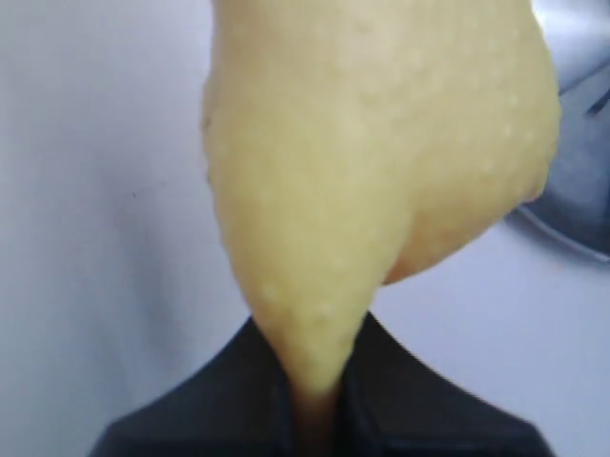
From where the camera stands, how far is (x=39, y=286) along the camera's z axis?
0.246 m

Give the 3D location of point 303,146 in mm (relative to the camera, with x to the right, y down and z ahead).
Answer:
(0, -10, 78)

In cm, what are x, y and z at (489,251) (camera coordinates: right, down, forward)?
(10.8, 2.6, 27.3)

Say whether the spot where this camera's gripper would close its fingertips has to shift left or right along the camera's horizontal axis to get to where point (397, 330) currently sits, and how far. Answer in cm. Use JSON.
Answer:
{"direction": "right", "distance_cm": 5.2}

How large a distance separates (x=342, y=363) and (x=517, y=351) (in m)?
0.241

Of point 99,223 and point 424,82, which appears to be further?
point 99,223

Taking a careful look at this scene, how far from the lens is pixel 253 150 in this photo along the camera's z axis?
0.253ft

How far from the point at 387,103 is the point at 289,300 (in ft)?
0.123

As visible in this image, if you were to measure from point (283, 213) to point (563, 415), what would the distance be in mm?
288

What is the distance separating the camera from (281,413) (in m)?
0.061

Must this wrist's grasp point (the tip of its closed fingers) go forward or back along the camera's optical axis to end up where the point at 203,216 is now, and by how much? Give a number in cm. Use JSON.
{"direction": "forward", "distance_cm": 13.4}

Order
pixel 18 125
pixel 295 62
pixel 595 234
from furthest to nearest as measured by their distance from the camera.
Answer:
1. pixel 595 234
2. pixel 18 125
3. pixel 295 62

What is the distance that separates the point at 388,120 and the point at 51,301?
23.0cm

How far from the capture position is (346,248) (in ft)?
0.262

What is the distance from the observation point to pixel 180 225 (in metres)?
0.252

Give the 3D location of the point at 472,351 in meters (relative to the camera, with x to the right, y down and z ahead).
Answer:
(0.098, 0.084, 0.275)

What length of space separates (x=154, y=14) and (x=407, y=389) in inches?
9.22

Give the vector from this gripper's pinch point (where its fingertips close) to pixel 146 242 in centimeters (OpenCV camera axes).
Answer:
(-8.5, -1.3, 13.1)

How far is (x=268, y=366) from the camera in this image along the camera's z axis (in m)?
0.075

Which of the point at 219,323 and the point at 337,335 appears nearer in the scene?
the point at 337,335

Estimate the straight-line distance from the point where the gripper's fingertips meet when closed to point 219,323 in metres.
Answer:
0.148

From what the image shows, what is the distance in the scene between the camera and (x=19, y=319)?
0.807 ft

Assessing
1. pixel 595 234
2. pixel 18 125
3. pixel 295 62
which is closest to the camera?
pixel 295 62

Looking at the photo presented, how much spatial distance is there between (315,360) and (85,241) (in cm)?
20.4

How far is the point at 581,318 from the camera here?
0.282 meters

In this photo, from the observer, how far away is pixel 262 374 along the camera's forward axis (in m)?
0.072

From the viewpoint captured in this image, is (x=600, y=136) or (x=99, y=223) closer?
(x=99, y=223)
